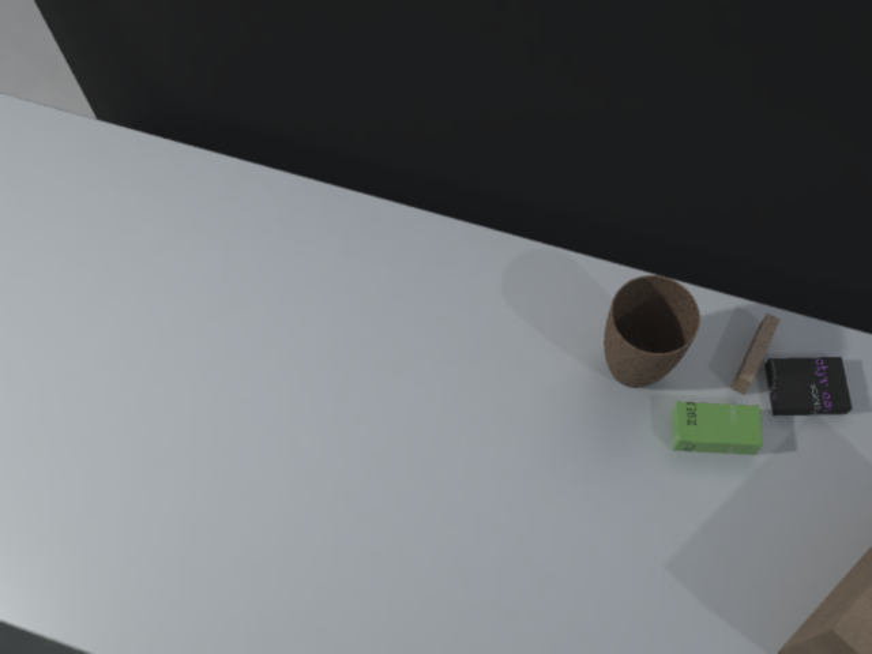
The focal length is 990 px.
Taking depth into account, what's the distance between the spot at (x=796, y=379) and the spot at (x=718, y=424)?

About 11cm.

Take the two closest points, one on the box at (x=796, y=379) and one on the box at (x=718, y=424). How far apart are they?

About 2cm.

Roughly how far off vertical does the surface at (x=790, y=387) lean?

About 90 deg.

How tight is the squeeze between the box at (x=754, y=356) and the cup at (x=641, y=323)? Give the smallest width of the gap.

About 7cm.

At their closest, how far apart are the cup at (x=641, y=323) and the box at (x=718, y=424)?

About 3cm.

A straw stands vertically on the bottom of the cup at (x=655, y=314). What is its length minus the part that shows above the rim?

About 12cm.

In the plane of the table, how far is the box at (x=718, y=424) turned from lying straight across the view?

About 4 deg.

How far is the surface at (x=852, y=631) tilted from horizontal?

About 0 deg.

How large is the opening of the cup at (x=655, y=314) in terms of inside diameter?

About 8cm.

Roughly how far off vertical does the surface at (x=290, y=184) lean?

About 90 deg.

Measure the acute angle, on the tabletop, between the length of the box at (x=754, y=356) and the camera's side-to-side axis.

About 61 deg.

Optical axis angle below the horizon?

About 65 deg.

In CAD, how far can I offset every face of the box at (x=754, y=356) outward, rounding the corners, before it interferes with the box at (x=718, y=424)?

About 2cm.

